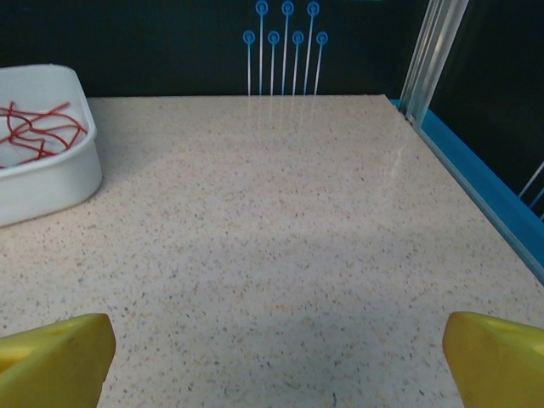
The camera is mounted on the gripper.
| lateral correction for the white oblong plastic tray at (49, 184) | 20 centimetres to the left. |
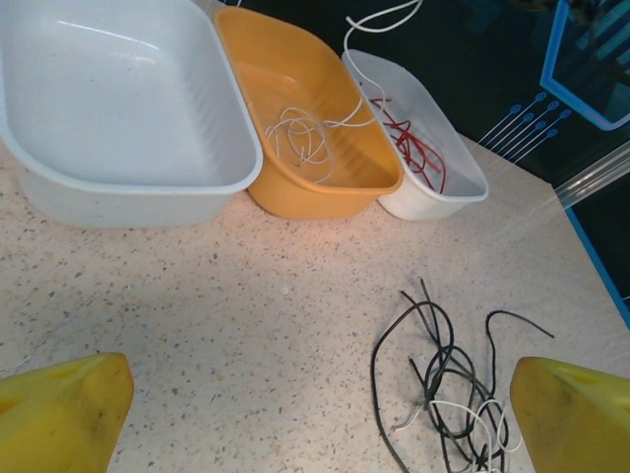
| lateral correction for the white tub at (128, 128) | 16 centimetres to the left. |
